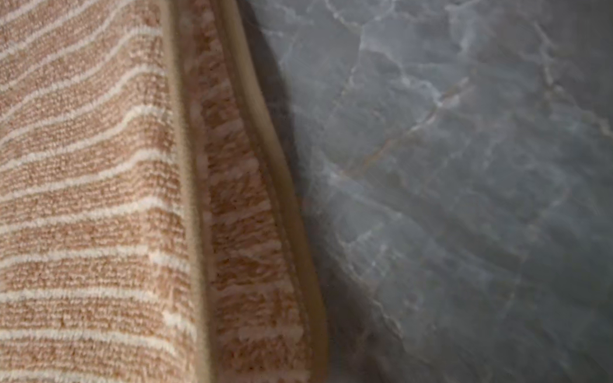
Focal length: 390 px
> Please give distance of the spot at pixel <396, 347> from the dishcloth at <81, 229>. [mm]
approx 118mm
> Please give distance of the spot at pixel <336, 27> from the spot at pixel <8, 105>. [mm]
approx 142mm
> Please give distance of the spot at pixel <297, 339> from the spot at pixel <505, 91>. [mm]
approx 89mm
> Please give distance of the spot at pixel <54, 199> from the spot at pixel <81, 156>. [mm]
approx 22mm
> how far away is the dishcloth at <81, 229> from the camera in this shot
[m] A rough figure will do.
It's about 0.14m away.
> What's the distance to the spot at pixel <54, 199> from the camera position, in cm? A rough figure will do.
I'd say 14cm.
